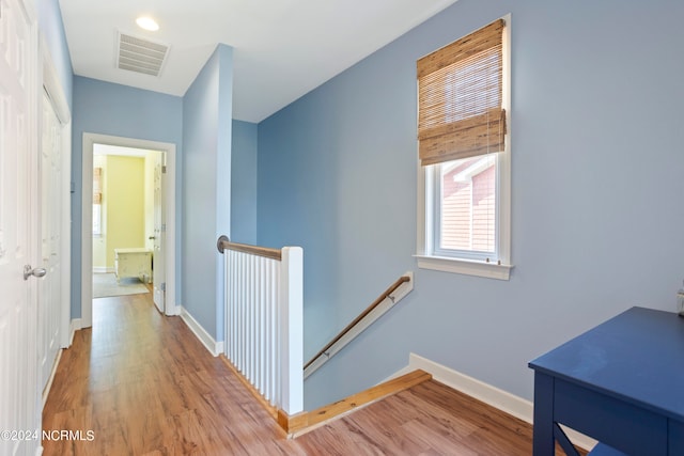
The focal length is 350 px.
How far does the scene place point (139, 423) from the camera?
185cm

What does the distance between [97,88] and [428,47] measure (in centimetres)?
333

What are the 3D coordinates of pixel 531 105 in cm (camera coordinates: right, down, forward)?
(103, -67, 188)

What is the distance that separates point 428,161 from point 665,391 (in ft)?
6.00

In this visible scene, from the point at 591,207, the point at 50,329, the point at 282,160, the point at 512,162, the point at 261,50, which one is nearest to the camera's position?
the point at 591,207

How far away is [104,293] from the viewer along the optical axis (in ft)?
16.9

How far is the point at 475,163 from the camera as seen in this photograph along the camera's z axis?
88.4 inches

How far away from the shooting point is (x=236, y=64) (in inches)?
126

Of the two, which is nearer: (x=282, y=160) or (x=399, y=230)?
(x=399, y=230)

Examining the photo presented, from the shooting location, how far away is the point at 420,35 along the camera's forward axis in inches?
98.6

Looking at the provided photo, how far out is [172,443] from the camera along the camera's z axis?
1670mm

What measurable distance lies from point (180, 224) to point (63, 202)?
1.12m

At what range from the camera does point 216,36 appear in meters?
2.74

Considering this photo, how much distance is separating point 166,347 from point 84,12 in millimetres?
2628

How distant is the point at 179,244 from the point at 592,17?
160 inches

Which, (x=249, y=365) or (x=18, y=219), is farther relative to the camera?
(x=249, y=365)

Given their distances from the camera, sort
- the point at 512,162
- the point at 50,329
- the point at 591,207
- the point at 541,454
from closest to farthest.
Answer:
1. the point at 541,454
2. the point at 591,207
3. the point at 512,162
4. the point at 50,329

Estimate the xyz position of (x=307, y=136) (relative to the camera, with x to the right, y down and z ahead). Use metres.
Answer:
(-0.39, -1.03, 3.88)

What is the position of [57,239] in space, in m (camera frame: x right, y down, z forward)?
(-2.35, 0.10, 2.85)

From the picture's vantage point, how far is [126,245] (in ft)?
24.2

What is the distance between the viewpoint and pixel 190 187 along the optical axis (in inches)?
143

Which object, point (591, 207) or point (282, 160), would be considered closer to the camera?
point (591, 207)

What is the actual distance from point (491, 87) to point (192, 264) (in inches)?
122
